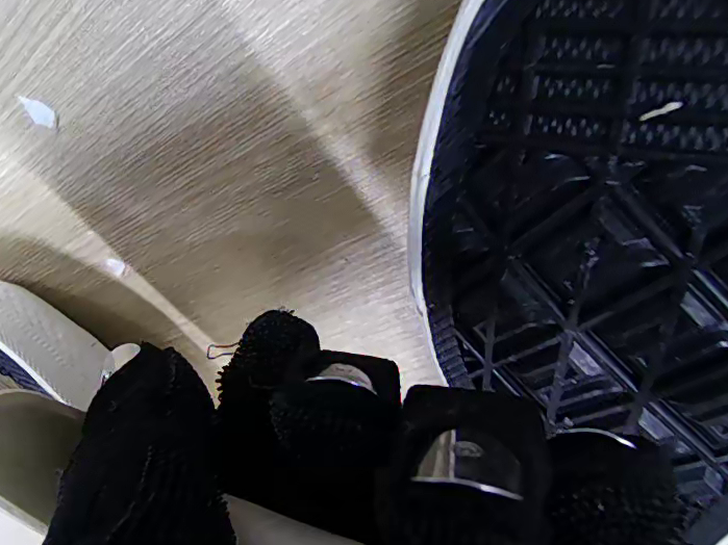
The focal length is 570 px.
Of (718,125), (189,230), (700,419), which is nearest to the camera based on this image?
(718,125)

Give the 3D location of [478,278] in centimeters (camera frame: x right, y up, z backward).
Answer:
(2.5, -0.2, -12.9)

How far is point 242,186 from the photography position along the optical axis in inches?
6.83

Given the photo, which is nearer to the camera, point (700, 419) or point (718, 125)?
point (718, 125)

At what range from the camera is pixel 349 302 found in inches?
7.75

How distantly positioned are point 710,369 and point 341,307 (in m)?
0.113

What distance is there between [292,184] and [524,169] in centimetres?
7.6

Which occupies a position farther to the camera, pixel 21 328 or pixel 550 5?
pixel 21 328

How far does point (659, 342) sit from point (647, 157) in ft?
0.119

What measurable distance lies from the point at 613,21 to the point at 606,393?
0.237 feet

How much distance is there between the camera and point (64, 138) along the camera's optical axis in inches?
6.81

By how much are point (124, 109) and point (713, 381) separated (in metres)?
0.160

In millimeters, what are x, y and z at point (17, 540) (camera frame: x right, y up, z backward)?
(-313, -241, -463)

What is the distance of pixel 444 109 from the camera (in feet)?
0.388

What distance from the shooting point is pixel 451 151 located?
120mm

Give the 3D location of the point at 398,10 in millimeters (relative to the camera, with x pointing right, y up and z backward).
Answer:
(7, 58, -136)

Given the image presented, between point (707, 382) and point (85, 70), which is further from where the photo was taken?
point (85, 70)

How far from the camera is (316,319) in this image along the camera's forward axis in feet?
0.675

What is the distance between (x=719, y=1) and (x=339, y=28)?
7.7cm

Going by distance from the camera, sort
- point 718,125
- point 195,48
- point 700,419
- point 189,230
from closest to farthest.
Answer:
point 718,125 < point 700,419 < point 195,48 < point 189,230

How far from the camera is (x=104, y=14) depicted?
14.6 centimetres

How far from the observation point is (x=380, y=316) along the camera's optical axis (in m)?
0.199

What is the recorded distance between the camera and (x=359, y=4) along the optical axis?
13.6 centimetres
